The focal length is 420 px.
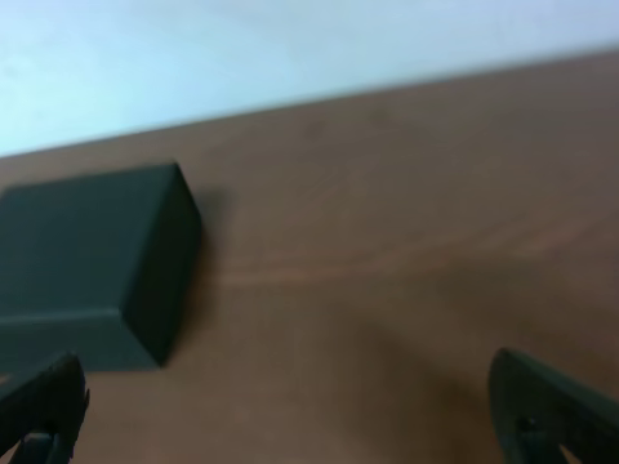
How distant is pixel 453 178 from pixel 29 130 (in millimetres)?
672

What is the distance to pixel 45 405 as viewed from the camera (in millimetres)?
78

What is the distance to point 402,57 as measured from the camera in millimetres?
603

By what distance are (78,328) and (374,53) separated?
0.516m

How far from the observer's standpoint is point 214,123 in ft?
2.060

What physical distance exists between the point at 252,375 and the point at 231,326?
0.052m

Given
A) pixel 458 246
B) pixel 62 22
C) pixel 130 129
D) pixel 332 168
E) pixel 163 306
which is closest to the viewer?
pixel 163 306

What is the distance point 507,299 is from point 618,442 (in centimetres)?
29.8

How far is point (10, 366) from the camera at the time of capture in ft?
1.092

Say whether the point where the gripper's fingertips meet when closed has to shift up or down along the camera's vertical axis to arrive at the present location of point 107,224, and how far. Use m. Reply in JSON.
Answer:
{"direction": "up", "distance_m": 0.041}

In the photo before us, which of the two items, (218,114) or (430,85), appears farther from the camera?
(218,114)

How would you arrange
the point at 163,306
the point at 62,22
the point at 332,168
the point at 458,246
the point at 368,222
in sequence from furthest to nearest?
the point at 62,22 → the point at 332,168 → the point at 368,222 → the point at 458,246 → the point at 163,306

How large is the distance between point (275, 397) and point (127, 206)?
0.680 ft

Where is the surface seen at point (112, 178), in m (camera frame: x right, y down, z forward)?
(-0.194, -0.053, 0.399)

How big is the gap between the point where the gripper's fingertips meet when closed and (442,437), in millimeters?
223

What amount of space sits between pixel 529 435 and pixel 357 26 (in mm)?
588

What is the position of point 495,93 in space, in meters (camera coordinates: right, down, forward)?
(0.244, -0.183, 0.565)

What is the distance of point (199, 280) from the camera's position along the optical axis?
1.315ft

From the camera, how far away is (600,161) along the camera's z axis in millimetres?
439

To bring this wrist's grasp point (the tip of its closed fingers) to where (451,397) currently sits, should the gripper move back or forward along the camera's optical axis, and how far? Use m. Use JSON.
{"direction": "forward", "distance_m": 0.196}

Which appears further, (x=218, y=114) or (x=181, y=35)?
(x=218, y=114)

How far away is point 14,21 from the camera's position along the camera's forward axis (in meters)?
0.557

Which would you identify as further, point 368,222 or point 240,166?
point 240,166

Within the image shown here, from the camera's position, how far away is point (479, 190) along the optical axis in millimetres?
434

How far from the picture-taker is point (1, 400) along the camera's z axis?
67 millimetres

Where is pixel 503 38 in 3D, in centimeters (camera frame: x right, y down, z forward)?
(26.6, -26.7, 59.1)

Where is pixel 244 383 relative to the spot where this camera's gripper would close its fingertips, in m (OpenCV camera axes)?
(-0.043, 0.082, 0.223)
